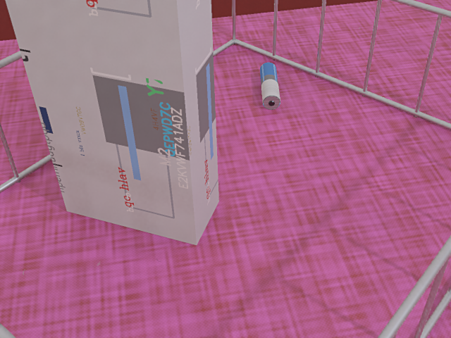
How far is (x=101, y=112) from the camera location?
31.8cm

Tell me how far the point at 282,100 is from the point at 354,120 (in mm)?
62

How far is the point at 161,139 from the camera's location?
0.32m

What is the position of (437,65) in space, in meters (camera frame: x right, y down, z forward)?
(0.188, -0.092, 0.516)

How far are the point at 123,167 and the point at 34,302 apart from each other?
94 millimetres

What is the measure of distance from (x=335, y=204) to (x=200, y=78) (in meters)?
0.14

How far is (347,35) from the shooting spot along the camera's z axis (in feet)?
1.84

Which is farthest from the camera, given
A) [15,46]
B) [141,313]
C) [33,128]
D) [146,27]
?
[15,46]

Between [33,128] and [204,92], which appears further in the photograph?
[33,128]

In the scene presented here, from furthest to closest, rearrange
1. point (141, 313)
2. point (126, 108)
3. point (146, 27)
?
point (141, 313) → point (126, 108) → point (146, 27)

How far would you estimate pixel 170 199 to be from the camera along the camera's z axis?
0.35m

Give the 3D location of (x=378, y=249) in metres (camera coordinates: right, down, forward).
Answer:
(0.095, 0.050, 0.362)

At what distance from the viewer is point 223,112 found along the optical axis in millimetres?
471

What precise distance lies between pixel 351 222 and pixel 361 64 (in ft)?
0.64

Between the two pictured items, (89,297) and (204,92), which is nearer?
(204,92)

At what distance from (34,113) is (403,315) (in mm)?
355

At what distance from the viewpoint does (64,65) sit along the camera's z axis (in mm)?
305

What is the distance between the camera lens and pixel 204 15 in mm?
292

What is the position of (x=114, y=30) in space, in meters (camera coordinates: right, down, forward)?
(-0.053, -0.066, 0.279)

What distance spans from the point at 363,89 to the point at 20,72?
302 mm

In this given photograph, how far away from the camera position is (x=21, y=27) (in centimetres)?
29.8

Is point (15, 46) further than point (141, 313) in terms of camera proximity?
Yes

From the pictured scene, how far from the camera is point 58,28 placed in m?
0.29
